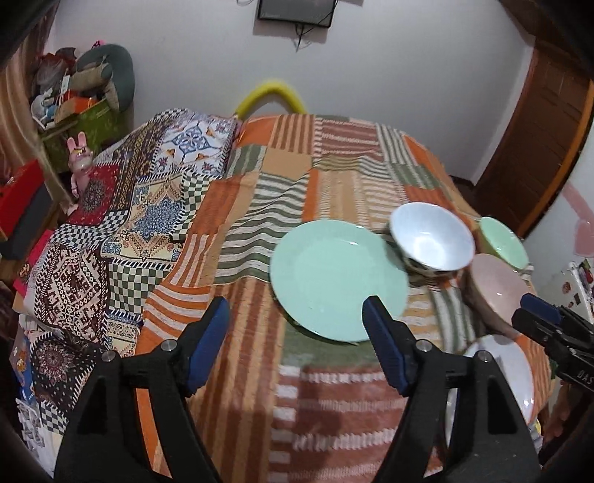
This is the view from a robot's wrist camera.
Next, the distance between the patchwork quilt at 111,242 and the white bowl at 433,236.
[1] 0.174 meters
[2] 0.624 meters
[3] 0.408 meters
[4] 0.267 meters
[2]

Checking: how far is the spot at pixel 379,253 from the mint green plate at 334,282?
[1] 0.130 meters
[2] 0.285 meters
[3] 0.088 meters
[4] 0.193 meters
[3]

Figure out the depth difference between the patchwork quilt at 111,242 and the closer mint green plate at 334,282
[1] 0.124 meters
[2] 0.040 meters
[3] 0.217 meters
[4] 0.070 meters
[4]

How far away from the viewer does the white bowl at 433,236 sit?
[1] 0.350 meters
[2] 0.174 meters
[1]

